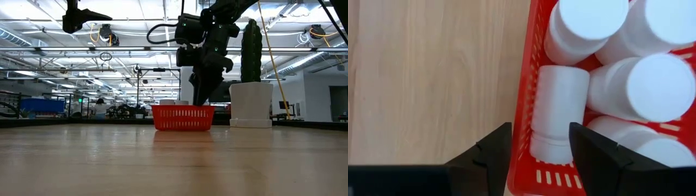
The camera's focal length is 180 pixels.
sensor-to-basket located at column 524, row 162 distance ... 12.7 cm.
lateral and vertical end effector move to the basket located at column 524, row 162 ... Left: 0.9 cm / down: 3.2 cm.
